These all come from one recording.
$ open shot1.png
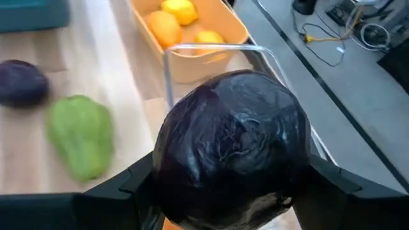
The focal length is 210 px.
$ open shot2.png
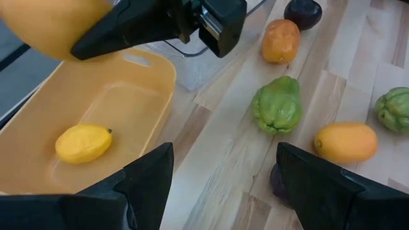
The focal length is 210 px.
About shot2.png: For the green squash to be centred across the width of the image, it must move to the left.
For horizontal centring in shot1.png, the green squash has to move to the right.
